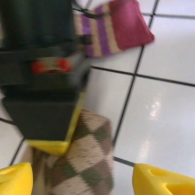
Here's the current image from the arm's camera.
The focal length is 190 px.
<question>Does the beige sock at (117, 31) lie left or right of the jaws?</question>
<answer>right</answer>
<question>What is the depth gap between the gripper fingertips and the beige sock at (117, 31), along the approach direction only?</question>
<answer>Close to 7.2 inches.</answer>
